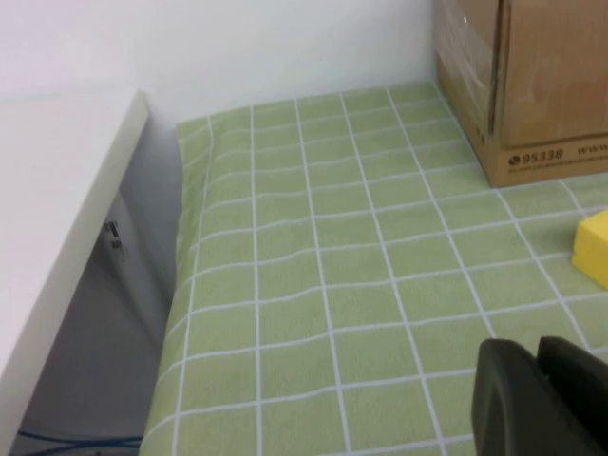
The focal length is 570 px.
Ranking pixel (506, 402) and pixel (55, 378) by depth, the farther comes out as pixel (55, 378).
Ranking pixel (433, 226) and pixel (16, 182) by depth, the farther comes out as pixel (16, 182).
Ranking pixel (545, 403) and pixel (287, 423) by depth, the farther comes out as pixel (287, 423).
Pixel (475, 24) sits 42.3 cm from the camera.
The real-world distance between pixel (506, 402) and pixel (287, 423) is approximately 25.5 cm.
